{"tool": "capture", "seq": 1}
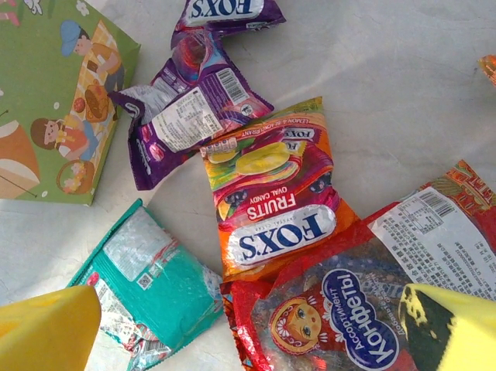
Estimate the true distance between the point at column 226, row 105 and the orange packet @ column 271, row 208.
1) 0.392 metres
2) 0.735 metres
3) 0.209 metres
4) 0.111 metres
4)
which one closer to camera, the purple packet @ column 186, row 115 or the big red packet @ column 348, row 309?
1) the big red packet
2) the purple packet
1)
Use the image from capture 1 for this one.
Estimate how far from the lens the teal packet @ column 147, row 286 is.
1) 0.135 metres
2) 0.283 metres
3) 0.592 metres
2)
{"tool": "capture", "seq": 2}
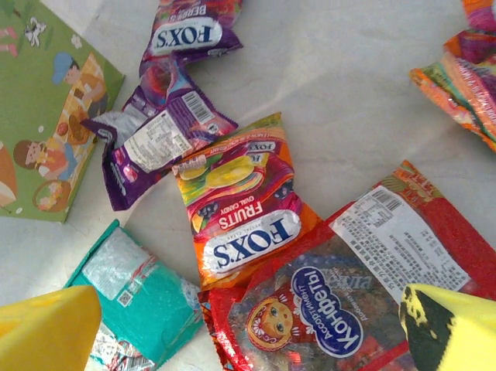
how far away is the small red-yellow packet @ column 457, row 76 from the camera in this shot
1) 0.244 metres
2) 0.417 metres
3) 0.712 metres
1)
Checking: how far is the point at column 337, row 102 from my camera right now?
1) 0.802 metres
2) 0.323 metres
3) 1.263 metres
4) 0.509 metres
2)
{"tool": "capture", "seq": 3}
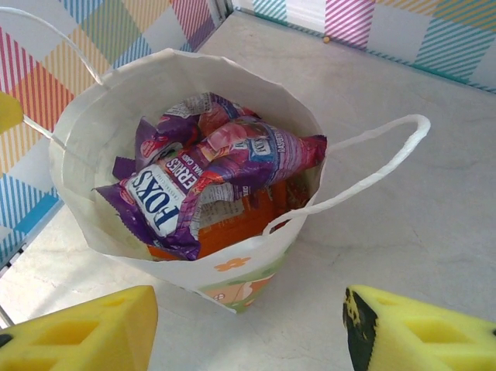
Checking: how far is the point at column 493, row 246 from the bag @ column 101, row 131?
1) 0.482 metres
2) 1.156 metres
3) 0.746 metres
1)
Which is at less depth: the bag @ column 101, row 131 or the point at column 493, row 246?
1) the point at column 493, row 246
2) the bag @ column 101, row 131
2)
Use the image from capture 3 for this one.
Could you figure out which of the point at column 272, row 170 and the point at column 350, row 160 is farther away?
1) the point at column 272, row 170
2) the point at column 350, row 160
2)
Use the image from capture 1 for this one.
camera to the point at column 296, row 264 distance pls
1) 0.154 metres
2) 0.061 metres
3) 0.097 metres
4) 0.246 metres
4)
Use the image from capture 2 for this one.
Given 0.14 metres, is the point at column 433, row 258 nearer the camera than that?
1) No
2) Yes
1)
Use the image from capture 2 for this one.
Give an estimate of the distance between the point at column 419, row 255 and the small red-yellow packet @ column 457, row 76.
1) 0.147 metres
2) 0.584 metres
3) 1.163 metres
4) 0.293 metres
1)
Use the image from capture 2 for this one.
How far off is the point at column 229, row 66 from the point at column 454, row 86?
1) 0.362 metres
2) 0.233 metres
2)
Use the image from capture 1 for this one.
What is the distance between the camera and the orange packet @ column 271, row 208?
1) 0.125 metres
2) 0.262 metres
2)
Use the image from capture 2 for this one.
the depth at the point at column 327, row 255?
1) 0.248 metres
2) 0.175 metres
1)
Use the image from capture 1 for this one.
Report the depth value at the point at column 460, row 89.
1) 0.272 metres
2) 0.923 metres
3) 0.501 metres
1)
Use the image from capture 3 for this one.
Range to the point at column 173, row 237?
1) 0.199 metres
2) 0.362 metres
1)
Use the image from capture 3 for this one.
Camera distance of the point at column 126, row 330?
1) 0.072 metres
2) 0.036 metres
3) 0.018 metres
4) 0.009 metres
1)
